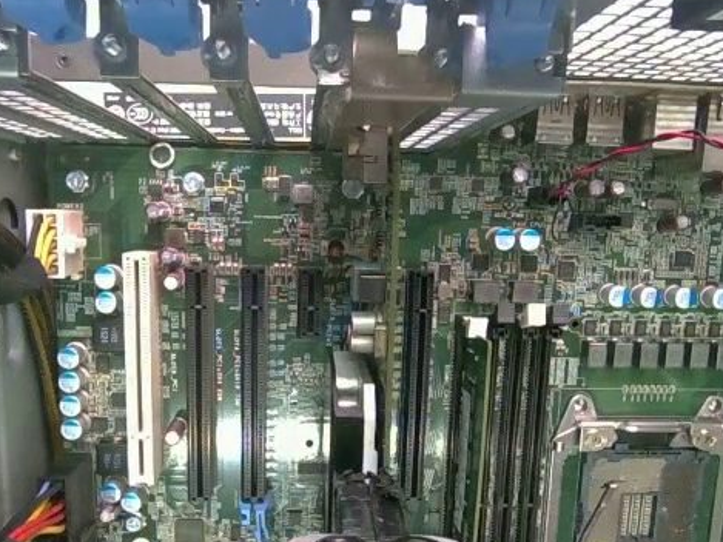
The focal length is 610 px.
[request] Distance of pixel (x=376, y=254) from the lens in m? A rough figure will do. Leave out the unit.
[reply] 0.23
[request] Is pixel (x=503, y=71) or is the empty processor socket at pixel (x=637, y=496) the farther one from the camera?
[reply] empty processor socket at pixel (x=637, y=496)
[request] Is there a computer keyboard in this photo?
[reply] No, there is no keyboard in the photo.
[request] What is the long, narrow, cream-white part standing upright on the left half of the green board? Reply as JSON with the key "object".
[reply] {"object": "expansion slot"}
[request] Can you tell how far pixel (x=480, y=28) is from the camera in m? A rough figure will do. Leave out the unit.
[reply] 0.12
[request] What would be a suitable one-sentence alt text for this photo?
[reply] A green computer motherboard inside a metal case, with expansion slots, memory slots and a processor socket.
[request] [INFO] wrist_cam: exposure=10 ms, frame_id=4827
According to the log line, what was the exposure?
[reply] 10 ms
